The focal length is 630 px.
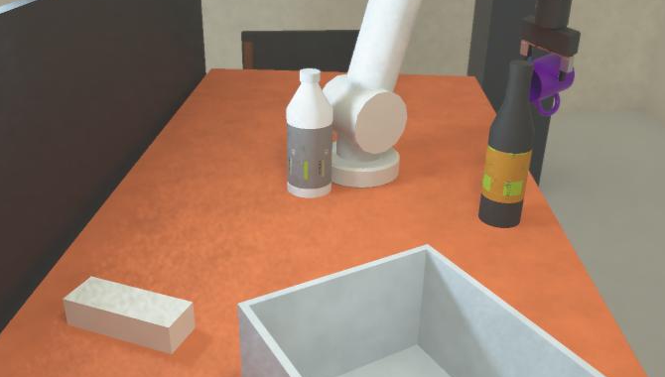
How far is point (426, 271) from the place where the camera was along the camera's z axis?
2.043 feet

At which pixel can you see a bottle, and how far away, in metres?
(309, 139), 0.927 metres

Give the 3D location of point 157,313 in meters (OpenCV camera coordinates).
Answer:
(-0.181, 0.128, 0.656)

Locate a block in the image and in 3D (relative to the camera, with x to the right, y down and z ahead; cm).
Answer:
[130,314], at (-20.7, 12.9, 65.4)

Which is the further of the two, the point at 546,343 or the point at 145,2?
the point at 145,2

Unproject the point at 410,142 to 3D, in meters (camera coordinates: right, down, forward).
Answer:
(0.146, -0.086, 1.181)

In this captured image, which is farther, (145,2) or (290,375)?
(145,2)

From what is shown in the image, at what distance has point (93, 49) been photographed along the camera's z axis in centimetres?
92.3

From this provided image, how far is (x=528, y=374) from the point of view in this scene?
524 mm

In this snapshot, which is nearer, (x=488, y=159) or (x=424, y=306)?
(x=424, y=306)

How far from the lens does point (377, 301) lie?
608 millimetres

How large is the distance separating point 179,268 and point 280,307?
0.284m

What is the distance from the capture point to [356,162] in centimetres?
100.8

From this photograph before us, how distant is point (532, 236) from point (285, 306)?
0.457 m

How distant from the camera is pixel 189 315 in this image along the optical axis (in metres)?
0.671

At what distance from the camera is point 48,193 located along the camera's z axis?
0.803 m

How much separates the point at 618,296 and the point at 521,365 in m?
1.886

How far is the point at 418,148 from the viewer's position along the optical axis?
1156 mm

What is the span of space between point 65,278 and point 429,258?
446 mm
